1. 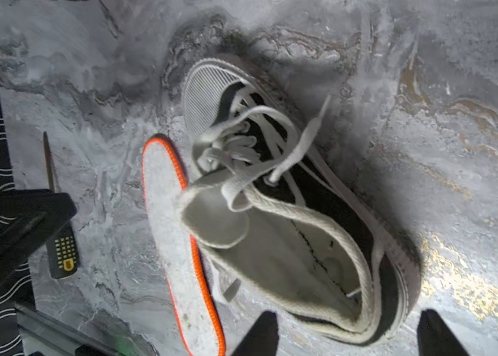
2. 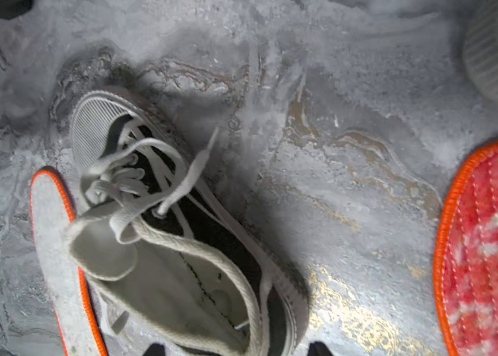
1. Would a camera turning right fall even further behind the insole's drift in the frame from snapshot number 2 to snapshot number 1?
No
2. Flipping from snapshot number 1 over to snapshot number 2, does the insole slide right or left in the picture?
Left
